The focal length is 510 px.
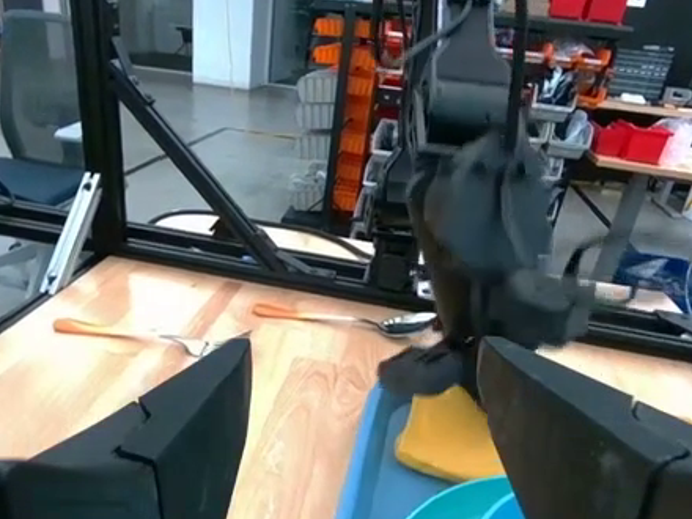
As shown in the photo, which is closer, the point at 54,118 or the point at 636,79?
the point at 54,118

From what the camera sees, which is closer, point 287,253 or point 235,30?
point 287,253

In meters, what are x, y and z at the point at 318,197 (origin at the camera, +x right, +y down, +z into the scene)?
(-0.158, -0.340, 2.811)

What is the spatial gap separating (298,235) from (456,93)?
44.2 cm

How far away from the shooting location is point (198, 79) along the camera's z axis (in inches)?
216.86

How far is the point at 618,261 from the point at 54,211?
2.46 metres

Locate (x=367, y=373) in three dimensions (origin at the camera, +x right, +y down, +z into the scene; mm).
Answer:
(19, 110, 489)

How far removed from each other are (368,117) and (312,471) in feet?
7.21

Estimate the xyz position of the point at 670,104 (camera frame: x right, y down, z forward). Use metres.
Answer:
(2.413, -1.154, 3.951)

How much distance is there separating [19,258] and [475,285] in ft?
7.92

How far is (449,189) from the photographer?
0.971ft

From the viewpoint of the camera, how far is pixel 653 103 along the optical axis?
13.043ft

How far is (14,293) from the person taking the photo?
1976mm

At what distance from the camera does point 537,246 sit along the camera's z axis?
30.4cm

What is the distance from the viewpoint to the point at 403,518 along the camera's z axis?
1.127 feet

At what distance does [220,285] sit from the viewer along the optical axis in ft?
1.97

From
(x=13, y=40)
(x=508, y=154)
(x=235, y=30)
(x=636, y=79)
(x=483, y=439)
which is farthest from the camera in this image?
(x=235, y=30)

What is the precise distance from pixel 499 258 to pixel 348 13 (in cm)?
232.3

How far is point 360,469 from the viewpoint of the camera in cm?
35.0

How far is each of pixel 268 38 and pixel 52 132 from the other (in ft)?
12.78

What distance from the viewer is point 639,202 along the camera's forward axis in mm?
2321

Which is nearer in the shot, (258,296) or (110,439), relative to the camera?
(110,439)

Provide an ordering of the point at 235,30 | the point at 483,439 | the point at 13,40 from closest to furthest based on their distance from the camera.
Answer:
the point at 483,439, the point at 13,40, the point at 235,30
